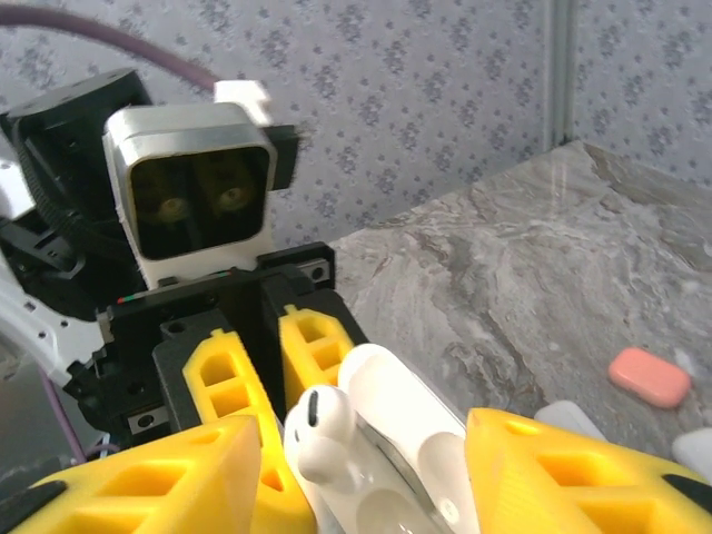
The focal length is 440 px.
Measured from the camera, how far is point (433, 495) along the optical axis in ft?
0.337

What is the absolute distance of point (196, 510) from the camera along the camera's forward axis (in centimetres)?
6.1

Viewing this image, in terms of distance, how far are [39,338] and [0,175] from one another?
0.162 m

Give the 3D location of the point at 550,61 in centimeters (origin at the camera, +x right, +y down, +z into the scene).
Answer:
(34.0, -36.4, 76.1)

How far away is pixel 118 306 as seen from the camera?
15.0 cm

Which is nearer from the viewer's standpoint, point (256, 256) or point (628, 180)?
point (256, 256)

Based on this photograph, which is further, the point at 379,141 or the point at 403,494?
the point at 379,141

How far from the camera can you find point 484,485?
0.268 ft

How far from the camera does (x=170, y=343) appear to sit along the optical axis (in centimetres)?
13.7

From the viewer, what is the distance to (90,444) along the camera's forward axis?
0.514 m

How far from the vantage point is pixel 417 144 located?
763mm

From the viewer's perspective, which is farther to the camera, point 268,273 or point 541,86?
point 541,86

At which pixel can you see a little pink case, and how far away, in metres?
(650, 377), 0.384 metres

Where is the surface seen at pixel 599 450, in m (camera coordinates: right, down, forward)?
(0.039, 0.030, 0.070)

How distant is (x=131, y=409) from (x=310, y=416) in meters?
0.101

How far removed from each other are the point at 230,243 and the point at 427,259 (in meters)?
0.491

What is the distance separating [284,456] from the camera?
0.118m

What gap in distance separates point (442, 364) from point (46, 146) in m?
0.403
